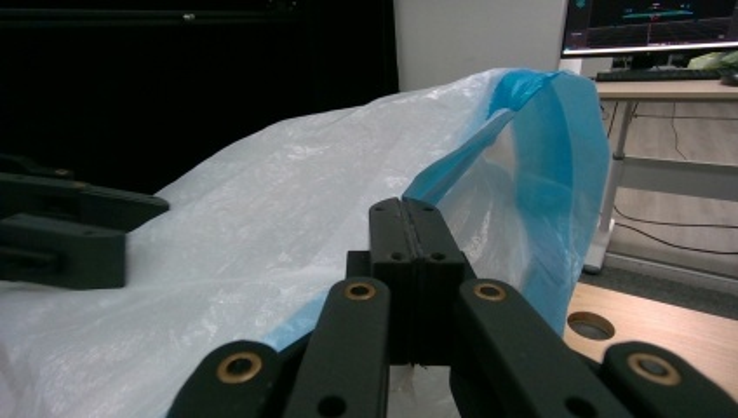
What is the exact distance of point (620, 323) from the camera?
446 mm

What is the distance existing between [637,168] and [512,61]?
2.299 ft

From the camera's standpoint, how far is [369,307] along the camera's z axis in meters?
0.065

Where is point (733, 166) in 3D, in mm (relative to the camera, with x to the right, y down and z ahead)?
(1396, -161, 1439)

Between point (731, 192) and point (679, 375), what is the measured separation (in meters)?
1.976

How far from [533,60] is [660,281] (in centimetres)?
102.8

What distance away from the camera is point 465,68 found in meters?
1.748

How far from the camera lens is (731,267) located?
150.5 cm

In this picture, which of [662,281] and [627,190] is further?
[627,190]

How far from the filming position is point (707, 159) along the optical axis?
8.291 feet

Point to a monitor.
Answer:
(650,26)

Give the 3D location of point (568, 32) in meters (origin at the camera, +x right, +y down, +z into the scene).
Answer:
(0.818, -0.720, 1.536)

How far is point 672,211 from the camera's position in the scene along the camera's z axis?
194.2 cm

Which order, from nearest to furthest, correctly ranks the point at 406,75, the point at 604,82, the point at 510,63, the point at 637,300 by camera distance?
the point at 637,300 → the point at 604,82 → the point at 510,63 → the point at 406,75

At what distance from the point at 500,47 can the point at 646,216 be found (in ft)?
3.802

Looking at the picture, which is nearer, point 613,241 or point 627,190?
point 613,241

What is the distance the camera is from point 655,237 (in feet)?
5.711

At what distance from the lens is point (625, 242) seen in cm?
172.3
